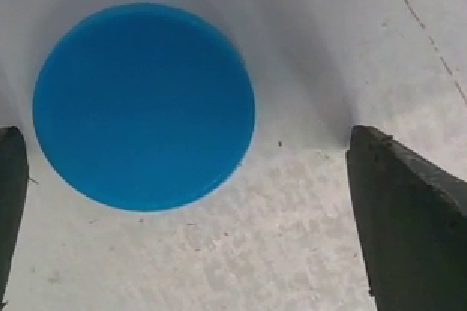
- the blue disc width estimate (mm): 50
